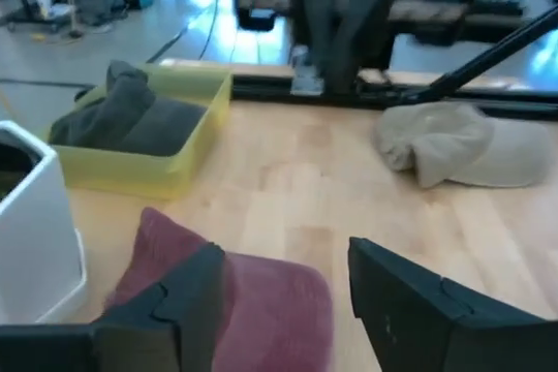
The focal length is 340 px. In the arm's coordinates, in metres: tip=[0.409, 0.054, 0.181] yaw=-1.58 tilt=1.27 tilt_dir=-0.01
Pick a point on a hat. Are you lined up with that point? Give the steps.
Hat: at (250, 284)
Going straight down, the gripper lands: below the image
Gap right in the image ≈ -0.013 m
Gap up in the image ≈ 0.089 m
Image right, in the arm's axes = (cos(yaw), sin(yaw)) = (cos(-1.58), sin(-1.58)) = (-0.009, -1.000)
Image up, in the arm's axes = (-sin(yaw), cos(yaw)) = (1.000, -0.009)
Move = gap right × image right + gap up × image up = -0.013 × (-0.009, -1.000) + 0.089 × (1.000, -0.009) = (0.089, 0.012) m
New position = tip + move = (0.409, 0.054) + (0.089, 0.012) = (0.498, 0.066) m
Distance to move = √(0.089² + 0.012²) = 0.090 m
Lined up (within 0.02 m)? 0.090 ≥ 0.02, so no
